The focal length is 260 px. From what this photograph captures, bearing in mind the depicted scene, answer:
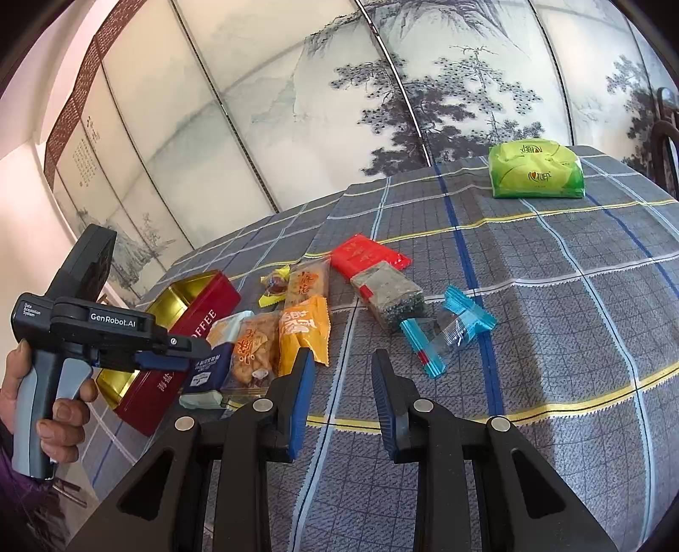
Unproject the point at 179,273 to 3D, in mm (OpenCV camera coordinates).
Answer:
(-467, -41, 651)

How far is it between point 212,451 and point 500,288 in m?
0.209

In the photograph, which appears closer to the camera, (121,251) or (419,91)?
(419,91)

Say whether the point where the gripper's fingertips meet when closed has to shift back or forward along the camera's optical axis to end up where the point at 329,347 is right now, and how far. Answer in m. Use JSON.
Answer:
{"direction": "forward", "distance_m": 0.081}

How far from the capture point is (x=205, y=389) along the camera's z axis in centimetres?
20.1

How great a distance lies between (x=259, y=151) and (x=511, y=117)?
731mm

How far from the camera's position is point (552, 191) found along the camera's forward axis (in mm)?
227

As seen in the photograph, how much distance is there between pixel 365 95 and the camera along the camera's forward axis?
0.523 meters

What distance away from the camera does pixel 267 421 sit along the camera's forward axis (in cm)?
7.0

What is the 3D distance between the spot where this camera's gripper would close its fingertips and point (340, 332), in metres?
0.089

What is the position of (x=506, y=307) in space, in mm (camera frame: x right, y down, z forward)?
(122, 14, 164)

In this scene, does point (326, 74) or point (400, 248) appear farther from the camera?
point (326, 74)

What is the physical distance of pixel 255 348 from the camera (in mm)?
214

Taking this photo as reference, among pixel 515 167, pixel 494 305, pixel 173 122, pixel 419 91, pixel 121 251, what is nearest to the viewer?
pixel 494 305

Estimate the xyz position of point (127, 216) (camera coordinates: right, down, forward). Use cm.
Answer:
(-122.7, -40.8, 108.2)

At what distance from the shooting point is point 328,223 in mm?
416

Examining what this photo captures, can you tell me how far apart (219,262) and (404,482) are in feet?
1.806

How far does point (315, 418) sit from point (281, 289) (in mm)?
165

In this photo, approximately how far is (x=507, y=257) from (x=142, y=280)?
1920 mm

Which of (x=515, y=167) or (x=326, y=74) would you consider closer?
(x=515, y=167)

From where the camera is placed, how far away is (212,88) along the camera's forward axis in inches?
22.09

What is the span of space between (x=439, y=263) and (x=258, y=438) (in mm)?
220

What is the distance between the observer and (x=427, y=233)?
0.286 m

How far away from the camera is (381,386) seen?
9.0 centimetres

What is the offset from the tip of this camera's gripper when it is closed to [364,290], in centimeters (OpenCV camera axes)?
(1.7, -3.5, 7.7)

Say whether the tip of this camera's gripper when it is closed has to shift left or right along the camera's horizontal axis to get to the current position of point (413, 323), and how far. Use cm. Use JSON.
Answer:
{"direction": "right", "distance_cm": 4.8}

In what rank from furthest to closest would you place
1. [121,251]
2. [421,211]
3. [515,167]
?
1. [121,251]
2. [421,211]
3. [515,167]
